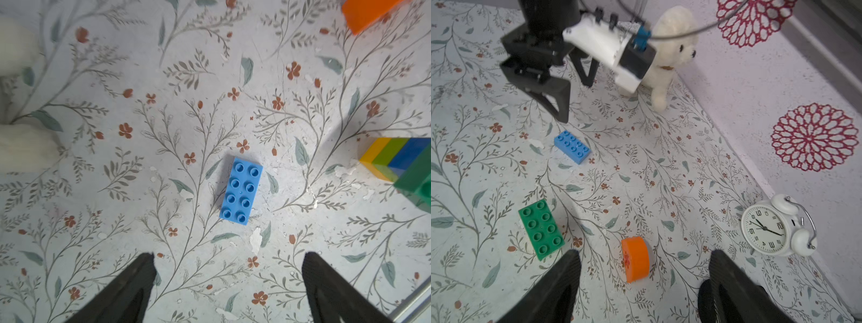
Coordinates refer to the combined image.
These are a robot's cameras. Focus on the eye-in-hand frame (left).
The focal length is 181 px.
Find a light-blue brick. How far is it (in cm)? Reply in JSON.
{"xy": [241, 190], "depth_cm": 19.3}
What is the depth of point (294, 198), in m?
0.207
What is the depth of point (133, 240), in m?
0.219
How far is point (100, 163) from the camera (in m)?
0.208
